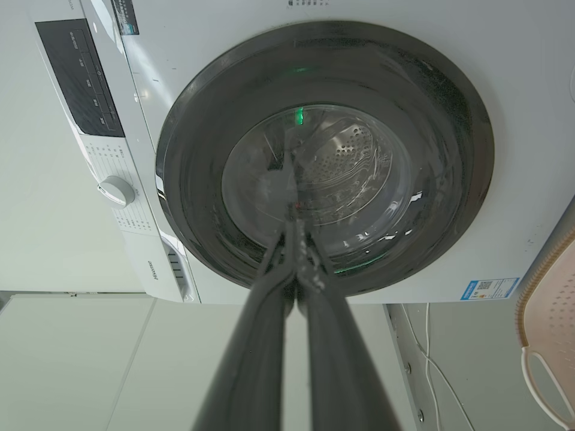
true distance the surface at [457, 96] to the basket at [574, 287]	14.0 inches
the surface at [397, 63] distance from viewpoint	12.8 inches
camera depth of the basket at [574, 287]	17.2 inches
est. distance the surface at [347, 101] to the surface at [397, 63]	2.7 inches
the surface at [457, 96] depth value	14.2 inches
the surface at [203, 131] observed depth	14.8 inches
